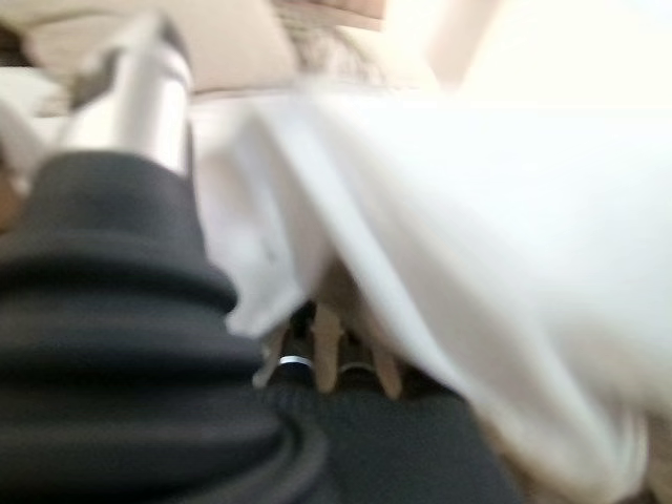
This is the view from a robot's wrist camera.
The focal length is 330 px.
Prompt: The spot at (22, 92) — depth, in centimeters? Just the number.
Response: 53.8

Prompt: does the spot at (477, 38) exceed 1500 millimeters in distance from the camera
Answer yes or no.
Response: Yes

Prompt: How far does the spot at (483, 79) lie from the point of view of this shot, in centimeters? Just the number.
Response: 271.2

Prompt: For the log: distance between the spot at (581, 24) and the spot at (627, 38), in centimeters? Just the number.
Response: 28.1

